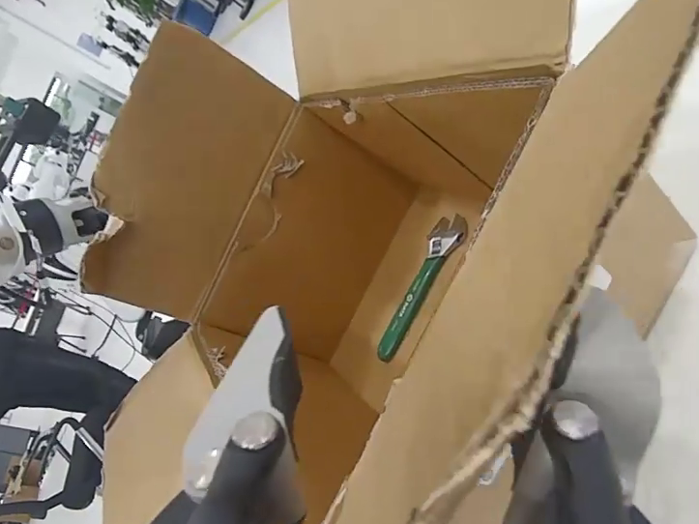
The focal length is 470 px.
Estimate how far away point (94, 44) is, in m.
5.658
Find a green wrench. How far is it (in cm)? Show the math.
Pixel: (421, 290)
Opposite edges: (376, 356), (459, 216)
Apparent size = √((459 - 376)² + (356 - 216)²) = 163 px
Actual size ≈ 15.1 cm
Depth = focal length × actual size / apparent size = 470 × 15.1 / 163 = 43.5 cm
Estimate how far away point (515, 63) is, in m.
0.200
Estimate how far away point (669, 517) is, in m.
0.242
